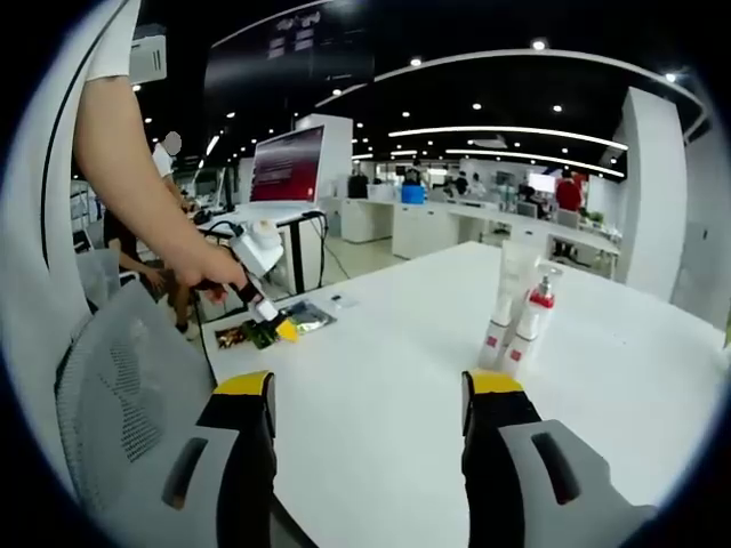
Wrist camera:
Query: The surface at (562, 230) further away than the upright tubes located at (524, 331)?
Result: yep
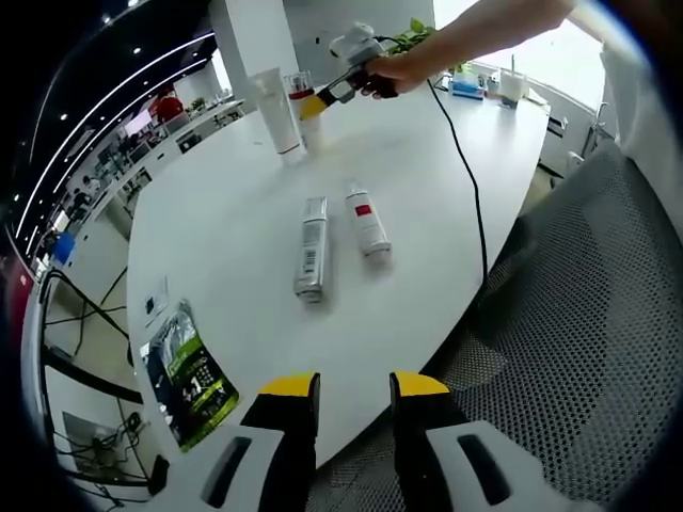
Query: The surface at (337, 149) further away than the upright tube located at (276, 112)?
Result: yep
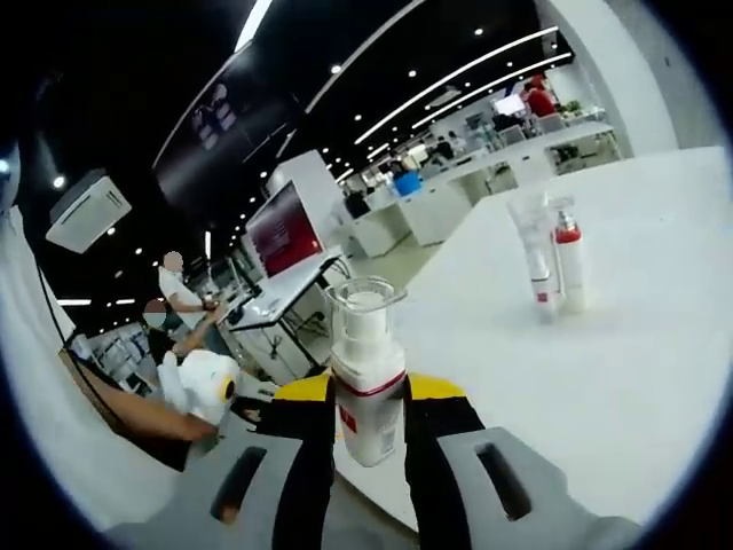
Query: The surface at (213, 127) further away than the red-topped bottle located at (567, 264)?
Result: yep
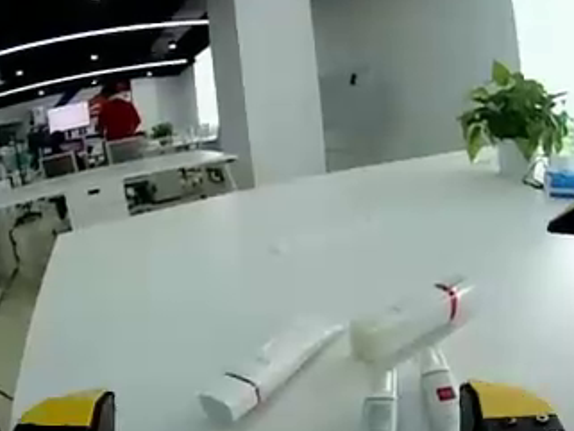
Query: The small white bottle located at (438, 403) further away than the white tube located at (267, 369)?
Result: nope
